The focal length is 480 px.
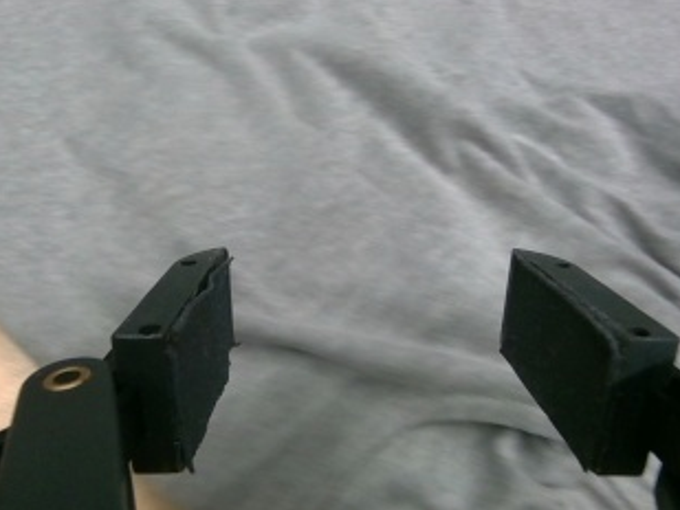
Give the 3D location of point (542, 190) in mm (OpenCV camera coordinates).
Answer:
(84, -27, 202)

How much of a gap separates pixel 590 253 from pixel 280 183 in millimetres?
124

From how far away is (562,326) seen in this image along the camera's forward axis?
7.7cm

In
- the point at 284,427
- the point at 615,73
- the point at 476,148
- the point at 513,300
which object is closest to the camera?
the point at 513,300

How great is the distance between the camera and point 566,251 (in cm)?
18.9

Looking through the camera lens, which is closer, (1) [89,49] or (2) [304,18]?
(1) [89,49]

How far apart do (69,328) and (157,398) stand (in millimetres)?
99

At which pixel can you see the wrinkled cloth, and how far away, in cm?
(384, 124), 20.1 cm

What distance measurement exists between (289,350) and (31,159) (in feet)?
0.38

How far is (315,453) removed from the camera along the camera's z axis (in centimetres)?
14.0

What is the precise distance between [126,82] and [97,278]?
8.8 cm

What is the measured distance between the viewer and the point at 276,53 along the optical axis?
21.0 cm

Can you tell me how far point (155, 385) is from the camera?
0.07 metres

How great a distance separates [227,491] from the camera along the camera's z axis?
0.432ft

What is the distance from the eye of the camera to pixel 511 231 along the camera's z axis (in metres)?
0.19

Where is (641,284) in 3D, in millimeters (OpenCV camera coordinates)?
(116, 11, 188)

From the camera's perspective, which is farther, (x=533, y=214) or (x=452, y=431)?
(x=533, y=214)

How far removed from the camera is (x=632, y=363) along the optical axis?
6.6cm
